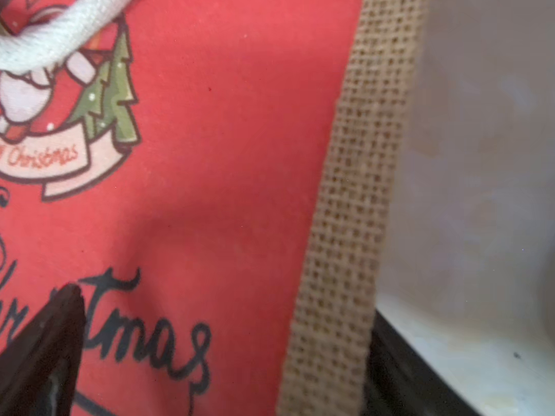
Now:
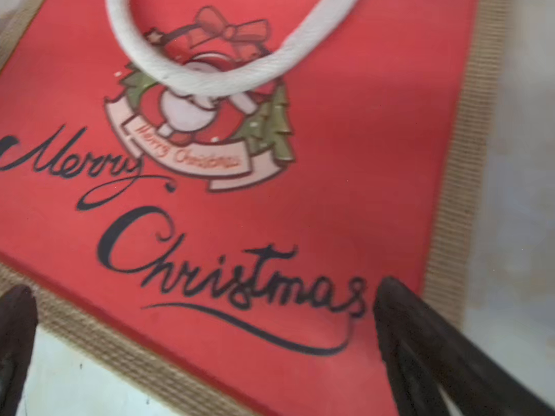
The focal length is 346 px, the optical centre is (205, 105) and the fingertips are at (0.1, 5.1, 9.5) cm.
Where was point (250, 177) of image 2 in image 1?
[88, 174]
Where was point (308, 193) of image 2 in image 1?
[153, 187]
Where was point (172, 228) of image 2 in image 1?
[4, 254]
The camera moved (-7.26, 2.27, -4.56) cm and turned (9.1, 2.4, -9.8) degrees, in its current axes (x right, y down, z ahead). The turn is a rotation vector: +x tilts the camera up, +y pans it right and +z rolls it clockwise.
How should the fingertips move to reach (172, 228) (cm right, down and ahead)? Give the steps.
Same point in image 1: (4, 254)
Lens distortion: small
With the camera's turn undone = (4, 254) rotated by (-9.1, -2.4, 9.8) degrees = (-63, 286)
Parallax in x = -63 − 172 = -235 px
Pixels from centre = -63 − 205 = -268 px
Depth = (focal length × move right − pixels from centre × move ahead) / parallax = (346 × (-7.26) − (-268) × (-4.56)) / (-235) = (-2511.96 − 1222.08) / (-235) = -3734.04 / (-235) = 15.9 cm
Right of the camera ≈ -1.5 cm
Down from the camera ≈ 5.3 cm
From the fingertips = (right, down, depth) − fingertips = (-1.5, 5.3, 15.9) − (0.1, 5.1, 9.5) = (-1.6, 0.2, 6.4) cm
If I closed now, would that point be between the fingertips? no
